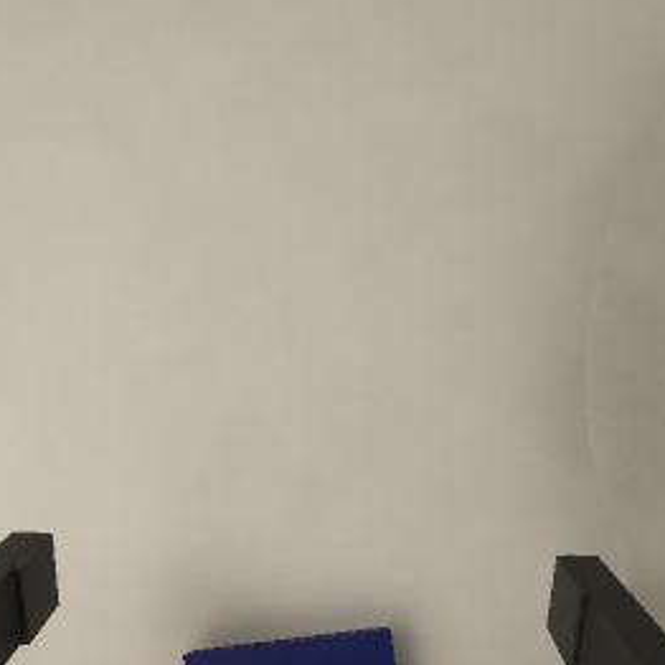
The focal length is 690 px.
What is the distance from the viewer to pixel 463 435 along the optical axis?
7.20 inches

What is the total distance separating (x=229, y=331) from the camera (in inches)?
7.57

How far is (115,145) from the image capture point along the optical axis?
211 mm

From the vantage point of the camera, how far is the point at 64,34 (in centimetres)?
22.3

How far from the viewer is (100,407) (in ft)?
0.608

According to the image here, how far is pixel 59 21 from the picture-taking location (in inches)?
8.83

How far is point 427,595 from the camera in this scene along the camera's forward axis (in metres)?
0.169

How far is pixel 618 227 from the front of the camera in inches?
7.13

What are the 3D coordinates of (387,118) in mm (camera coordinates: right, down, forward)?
(16, -61, 213)

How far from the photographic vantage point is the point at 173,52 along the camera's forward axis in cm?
22.1
